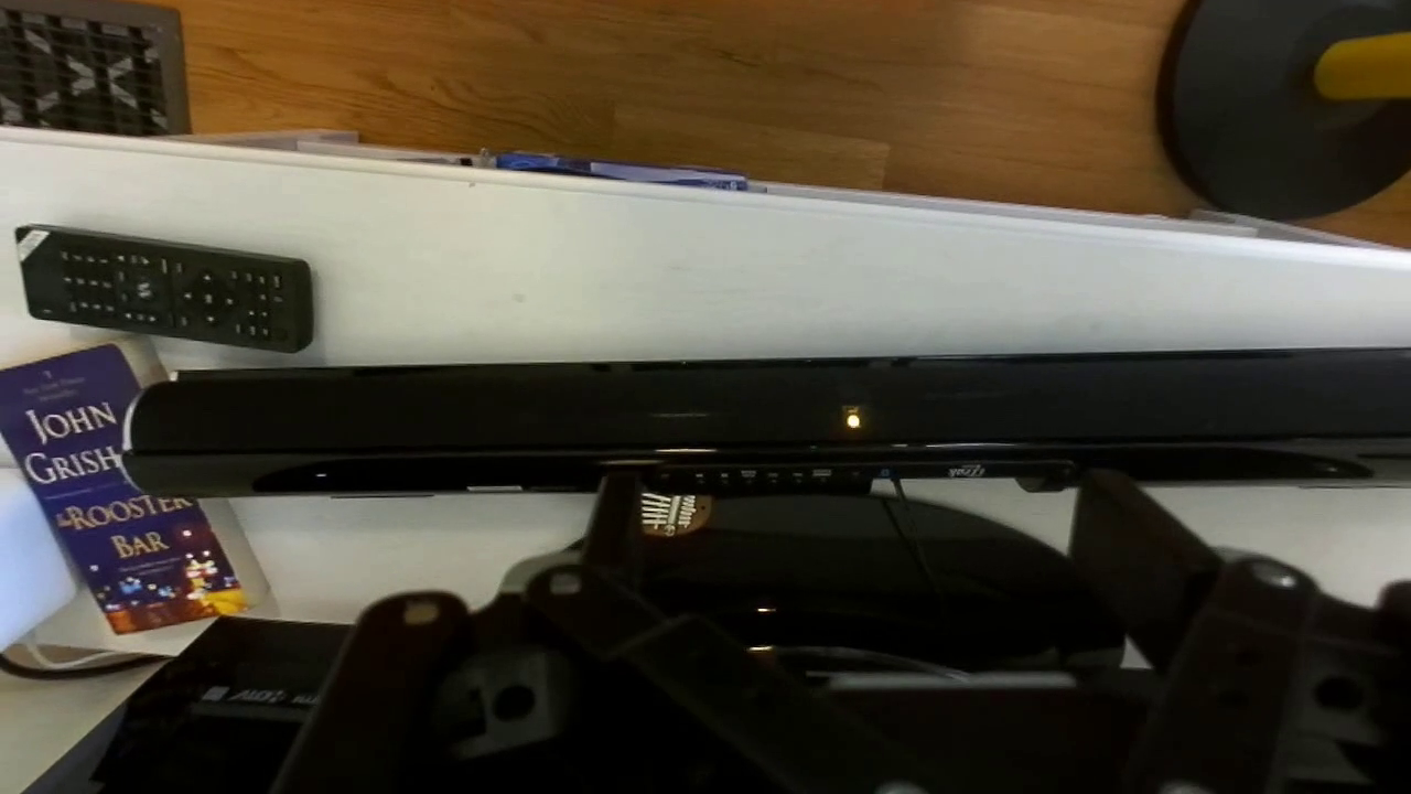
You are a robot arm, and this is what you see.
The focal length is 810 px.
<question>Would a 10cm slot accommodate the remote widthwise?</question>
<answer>yes</answer>
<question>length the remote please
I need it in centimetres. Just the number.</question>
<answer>17</answer>
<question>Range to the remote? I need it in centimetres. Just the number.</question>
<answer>48</answer>
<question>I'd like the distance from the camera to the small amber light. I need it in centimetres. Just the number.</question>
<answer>43</answer>
